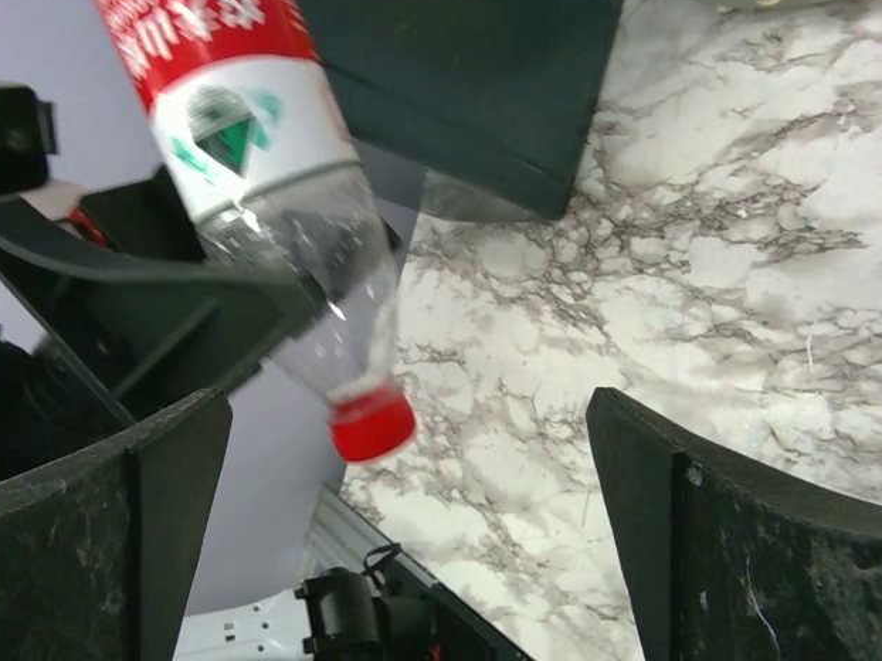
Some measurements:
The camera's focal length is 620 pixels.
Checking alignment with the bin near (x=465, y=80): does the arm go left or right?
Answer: Right
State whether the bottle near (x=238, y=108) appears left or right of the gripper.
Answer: Left
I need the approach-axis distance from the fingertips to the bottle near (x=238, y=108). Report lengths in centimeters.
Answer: About 8.8 centimeters
